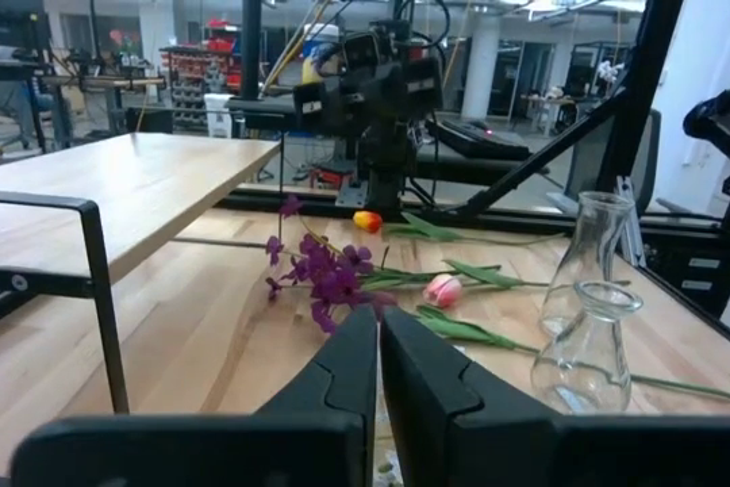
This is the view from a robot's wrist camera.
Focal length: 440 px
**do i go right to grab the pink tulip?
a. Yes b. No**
a

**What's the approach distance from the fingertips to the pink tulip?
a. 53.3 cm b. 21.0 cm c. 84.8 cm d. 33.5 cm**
d

